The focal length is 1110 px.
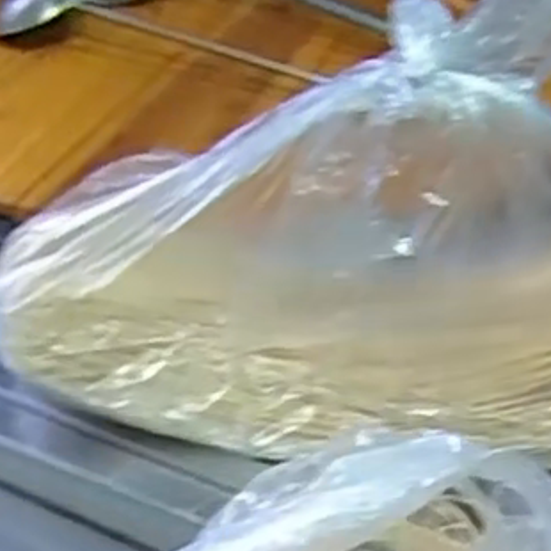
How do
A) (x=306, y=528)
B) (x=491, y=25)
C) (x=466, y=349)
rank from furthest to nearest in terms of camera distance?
(x=466, y=349)
(x=491, y=25)
(x=306, y=528)

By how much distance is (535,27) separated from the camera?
69.4cm

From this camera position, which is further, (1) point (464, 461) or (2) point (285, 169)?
(2) point (285, 169)

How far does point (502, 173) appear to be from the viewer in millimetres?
673

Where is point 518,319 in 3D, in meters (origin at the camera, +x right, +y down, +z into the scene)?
(0.165, 0.029, 0.747)

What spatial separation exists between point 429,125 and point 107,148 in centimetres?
42.6

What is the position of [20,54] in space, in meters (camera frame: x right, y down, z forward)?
(-0.226, -0.196, 1.049)

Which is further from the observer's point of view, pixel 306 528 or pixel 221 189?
pixel 221 189

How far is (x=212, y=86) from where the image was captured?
3.379 feet

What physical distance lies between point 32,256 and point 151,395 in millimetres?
121

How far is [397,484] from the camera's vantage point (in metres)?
0.534

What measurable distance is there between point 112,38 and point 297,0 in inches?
7.24

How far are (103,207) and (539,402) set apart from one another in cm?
31.0

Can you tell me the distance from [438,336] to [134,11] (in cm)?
55.0

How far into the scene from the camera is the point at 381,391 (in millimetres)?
733

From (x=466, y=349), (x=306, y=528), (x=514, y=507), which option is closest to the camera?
(x=306, y=528)

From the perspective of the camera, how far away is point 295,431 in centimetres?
71.7

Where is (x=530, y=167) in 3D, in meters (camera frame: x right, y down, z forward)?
(0.155, -0.065, 0.676)

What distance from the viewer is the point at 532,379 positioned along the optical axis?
0.715m

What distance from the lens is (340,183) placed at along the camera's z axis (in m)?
0.685

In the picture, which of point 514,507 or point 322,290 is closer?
point 514,507

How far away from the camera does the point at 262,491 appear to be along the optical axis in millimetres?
593

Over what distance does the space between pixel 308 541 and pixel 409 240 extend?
21.4cm
